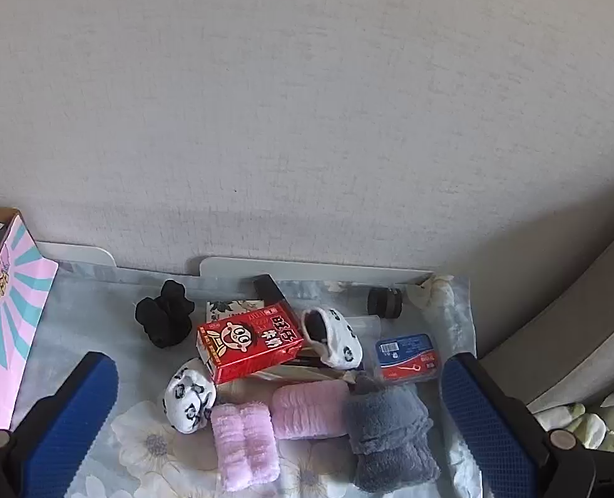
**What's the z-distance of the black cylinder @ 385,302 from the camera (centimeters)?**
41.1 centimeters.

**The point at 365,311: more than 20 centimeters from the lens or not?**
yes

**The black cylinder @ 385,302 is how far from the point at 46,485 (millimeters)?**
Straight line: 381 millimeters.

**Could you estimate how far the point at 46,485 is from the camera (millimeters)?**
The point at 46,485 sits about 58 millimeters away.

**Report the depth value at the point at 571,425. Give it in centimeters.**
Somewhere near 45.6 centimeters.

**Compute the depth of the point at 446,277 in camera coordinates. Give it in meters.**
It's 0.418 meters away.

